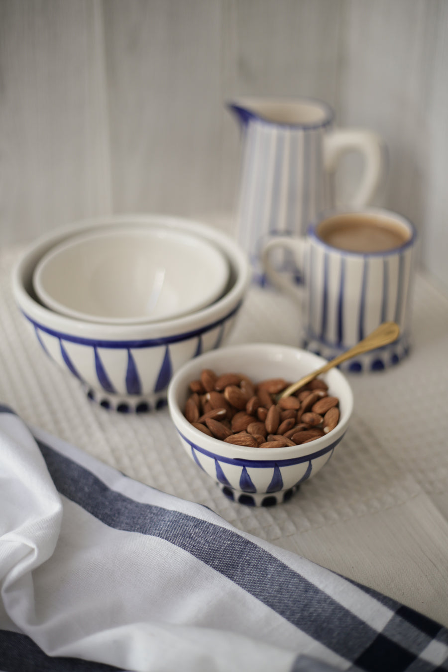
How long do you think the pile of almonds is in cm? Digits only. 10.5
